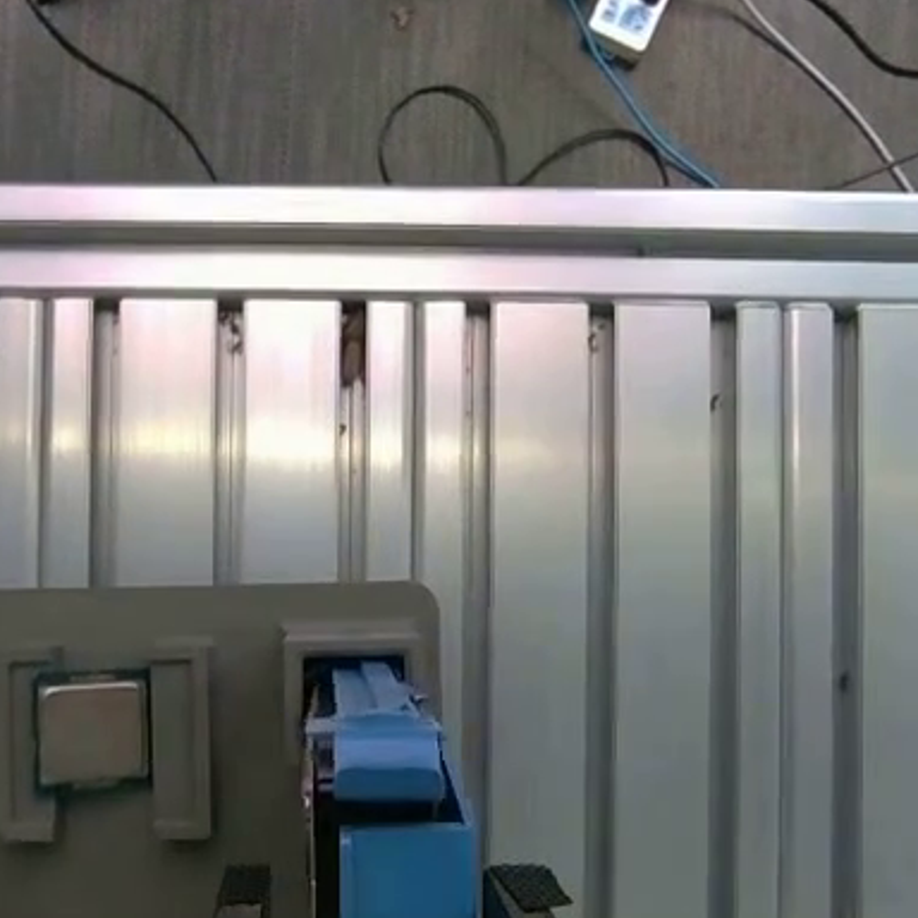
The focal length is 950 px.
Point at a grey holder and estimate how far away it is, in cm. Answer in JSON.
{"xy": [101, 625], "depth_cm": 29.4}
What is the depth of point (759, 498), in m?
0.306
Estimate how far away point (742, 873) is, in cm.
30.3
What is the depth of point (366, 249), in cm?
30.9
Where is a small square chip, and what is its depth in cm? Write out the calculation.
Location: (92, 727)
Edges: (92, 677), (92, 787)
Apparent size = 787 − 677 = 110 px
True size ≈ 3.3 cm
Depth = focal length × true size ÷ apparent size = 950 × 3.3 ÷ 110 = 28.5 cm
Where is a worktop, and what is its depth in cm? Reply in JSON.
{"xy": [711, 677], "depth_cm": 30.6}
